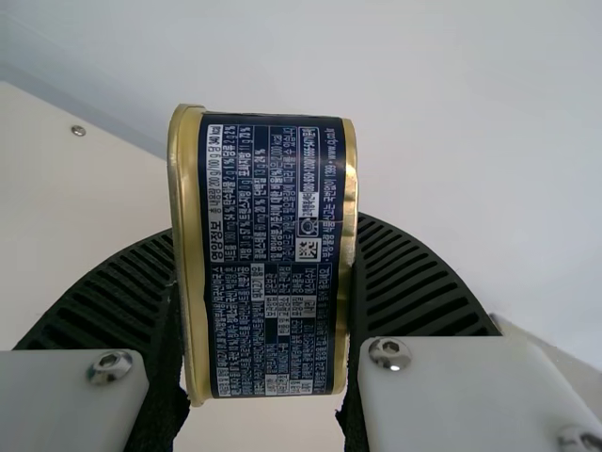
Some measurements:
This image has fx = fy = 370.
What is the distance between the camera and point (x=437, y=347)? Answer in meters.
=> 0.07
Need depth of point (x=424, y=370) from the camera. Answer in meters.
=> 0.07
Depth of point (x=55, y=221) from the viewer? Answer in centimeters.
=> 32
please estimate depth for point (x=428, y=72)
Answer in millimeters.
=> 416
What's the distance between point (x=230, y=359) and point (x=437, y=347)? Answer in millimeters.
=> 61
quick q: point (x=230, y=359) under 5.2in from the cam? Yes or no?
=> yes
